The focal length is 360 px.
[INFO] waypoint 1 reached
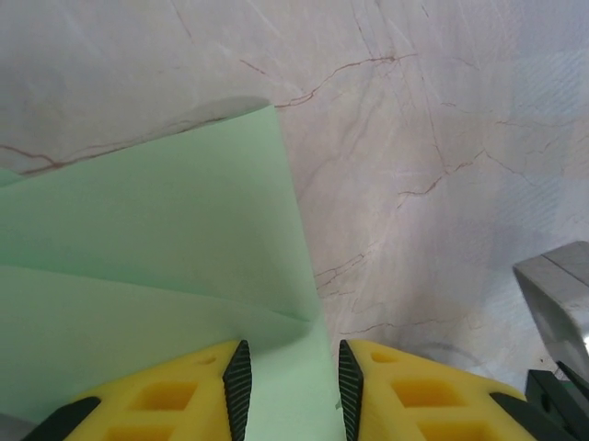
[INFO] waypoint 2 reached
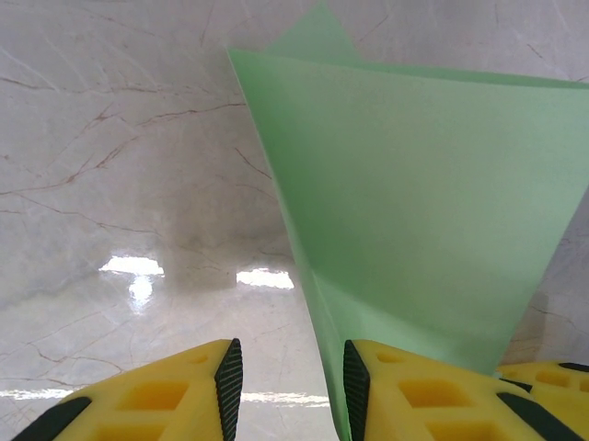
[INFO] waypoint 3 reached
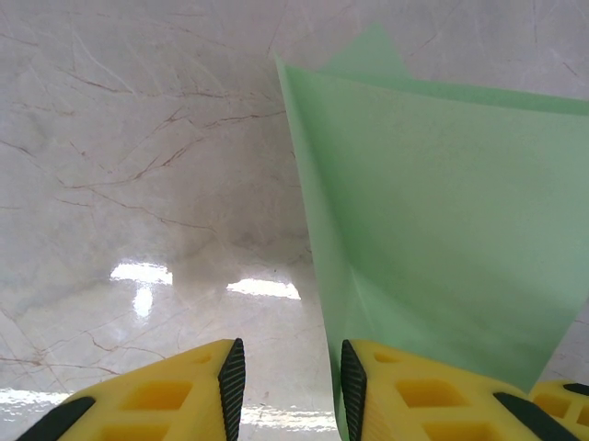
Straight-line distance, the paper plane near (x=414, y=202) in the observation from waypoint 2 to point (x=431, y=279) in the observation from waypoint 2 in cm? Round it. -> 3 centimeters.
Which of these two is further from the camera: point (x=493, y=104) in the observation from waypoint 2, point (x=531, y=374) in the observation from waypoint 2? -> Point (x=531, y=374) in the observation from waypoint 2.
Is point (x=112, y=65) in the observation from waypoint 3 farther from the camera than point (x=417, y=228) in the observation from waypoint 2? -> No.
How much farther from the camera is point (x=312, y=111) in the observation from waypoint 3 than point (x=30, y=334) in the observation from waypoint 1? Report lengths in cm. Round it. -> 4 centimeters.
